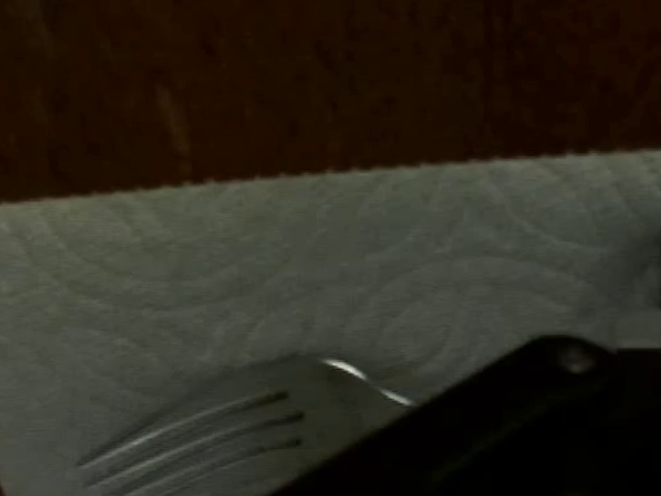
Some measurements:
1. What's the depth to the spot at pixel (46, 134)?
17.0 cm.
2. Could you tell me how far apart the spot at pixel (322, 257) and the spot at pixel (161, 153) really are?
3.2 cm.
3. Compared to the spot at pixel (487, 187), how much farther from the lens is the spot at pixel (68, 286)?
2.4 cm.
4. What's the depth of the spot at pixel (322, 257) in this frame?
17.1 cm.
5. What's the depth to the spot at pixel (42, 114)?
16.8 cm.
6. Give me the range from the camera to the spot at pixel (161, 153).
16.7 cm.
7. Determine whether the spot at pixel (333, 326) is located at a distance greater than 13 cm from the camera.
Yes.
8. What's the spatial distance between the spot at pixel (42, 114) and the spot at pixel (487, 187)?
7.4 cm.
